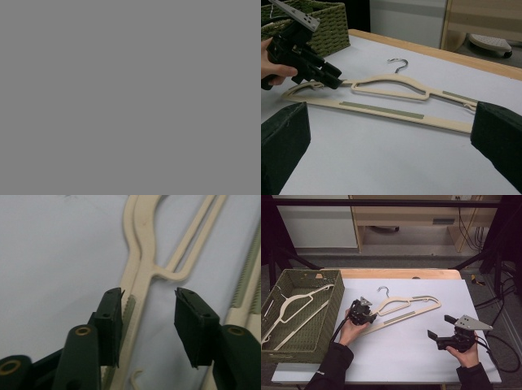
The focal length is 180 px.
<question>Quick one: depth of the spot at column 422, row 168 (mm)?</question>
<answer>Its depth is about 231 mm.</answer>
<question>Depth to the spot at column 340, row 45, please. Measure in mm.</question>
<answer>516 mm.</answer>
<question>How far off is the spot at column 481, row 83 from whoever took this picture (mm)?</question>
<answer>I'd say 376 mm.</answer>
